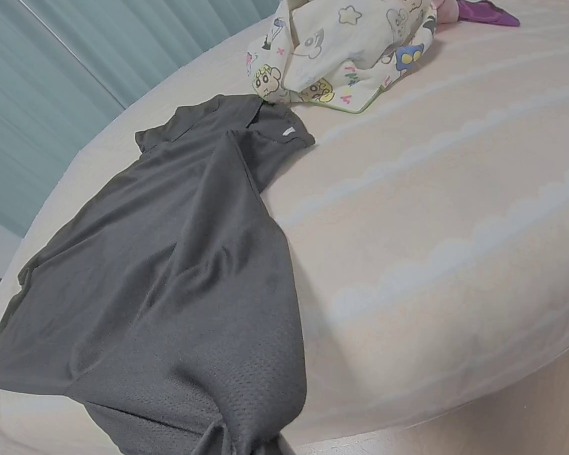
Judge whether point (x=259, y=137) lies more than 0.6 meters away from the camera.
[A] No [B] Yes
=> A
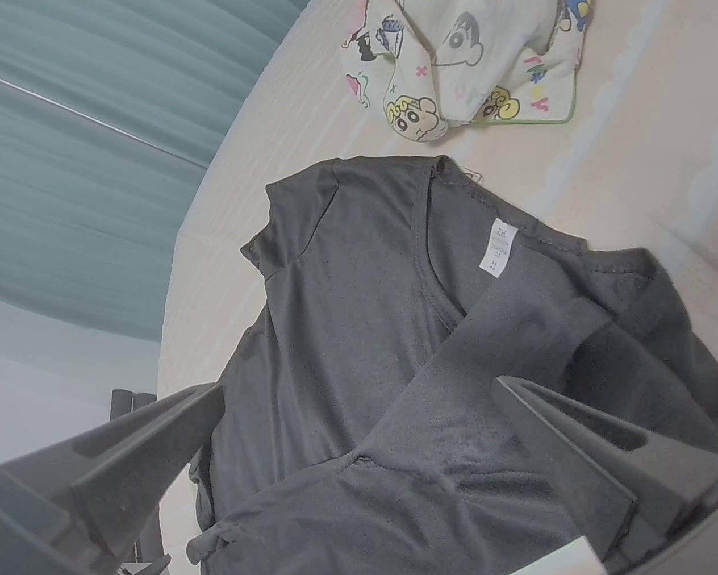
Judge whether point (x=363, y=329) lies more than 0.5 meters away from the camera.
[A] No [B] Yes
=> A
